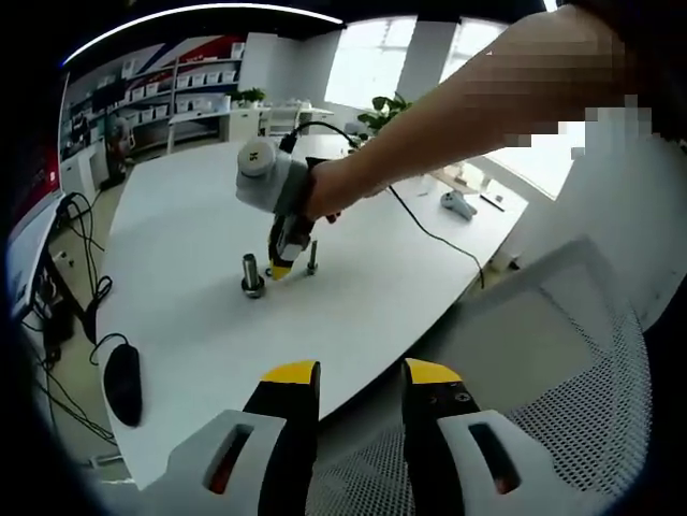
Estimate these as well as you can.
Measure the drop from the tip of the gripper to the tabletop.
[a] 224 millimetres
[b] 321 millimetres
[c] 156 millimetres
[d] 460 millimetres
c
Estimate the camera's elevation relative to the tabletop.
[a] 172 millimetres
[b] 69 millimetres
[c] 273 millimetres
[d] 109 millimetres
c
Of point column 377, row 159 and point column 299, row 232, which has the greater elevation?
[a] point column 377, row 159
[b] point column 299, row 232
a
